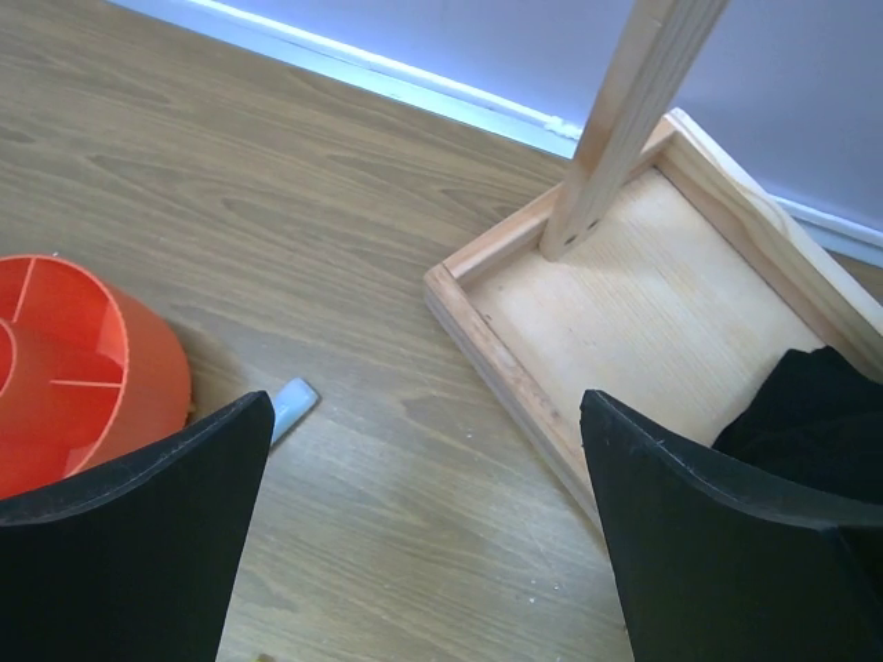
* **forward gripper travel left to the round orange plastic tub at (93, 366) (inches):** 5
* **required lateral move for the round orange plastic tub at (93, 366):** left
